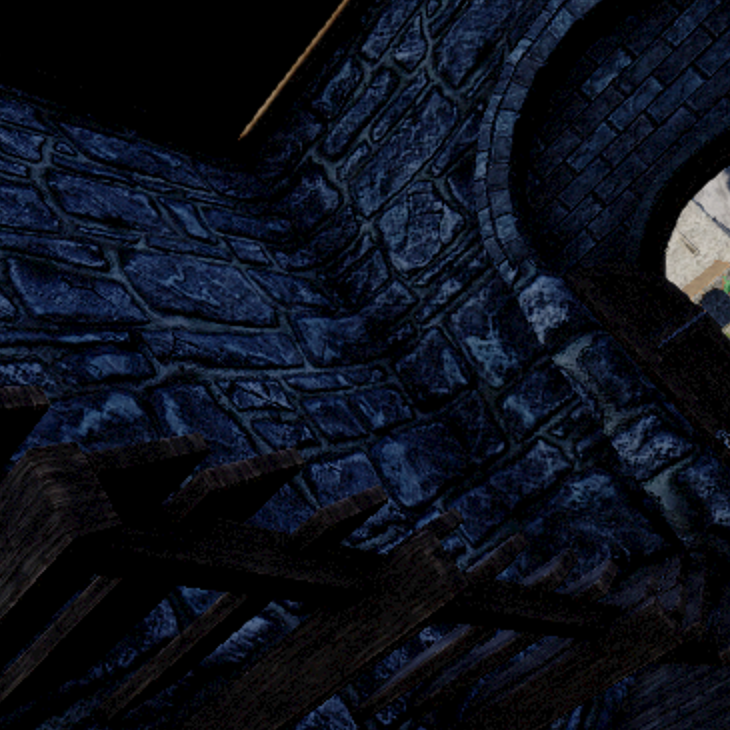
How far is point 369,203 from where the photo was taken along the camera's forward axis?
19.4 feet

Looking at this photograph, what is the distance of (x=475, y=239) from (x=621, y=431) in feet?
6.55

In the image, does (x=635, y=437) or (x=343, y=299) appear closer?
(x=635, y=437)

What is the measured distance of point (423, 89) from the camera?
18.3 ft

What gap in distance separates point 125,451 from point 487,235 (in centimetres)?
427

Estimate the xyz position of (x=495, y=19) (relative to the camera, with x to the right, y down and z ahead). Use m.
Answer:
(1.10, -2.92, 5.21)

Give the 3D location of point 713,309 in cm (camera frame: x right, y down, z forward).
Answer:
(3716, -608, 6500)

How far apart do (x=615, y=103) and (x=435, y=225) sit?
5.91 ft

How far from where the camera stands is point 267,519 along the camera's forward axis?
3.44 meters

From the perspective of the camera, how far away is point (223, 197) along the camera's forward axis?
19.1 ft

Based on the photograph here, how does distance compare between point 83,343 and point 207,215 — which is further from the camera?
point 207,215

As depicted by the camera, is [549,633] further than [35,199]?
No

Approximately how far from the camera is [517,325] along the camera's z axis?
523 cm

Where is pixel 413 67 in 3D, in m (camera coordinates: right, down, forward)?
(0.45, -2.68, 5.62)

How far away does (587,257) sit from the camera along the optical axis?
17.4 feet

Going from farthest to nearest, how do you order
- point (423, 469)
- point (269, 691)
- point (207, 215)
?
point (207, 215)
point (423, 469)
point (269, 691)

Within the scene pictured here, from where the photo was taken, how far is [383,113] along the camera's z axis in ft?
19.0

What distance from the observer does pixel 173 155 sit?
569 centimetres

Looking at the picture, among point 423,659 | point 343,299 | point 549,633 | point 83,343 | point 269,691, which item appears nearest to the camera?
point 269,691

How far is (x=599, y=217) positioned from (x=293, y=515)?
3545mm

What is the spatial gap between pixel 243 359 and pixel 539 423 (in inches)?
96.5

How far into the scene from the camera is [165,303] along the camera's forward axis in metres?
4.13

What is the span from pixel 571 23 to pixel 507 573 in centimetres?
425
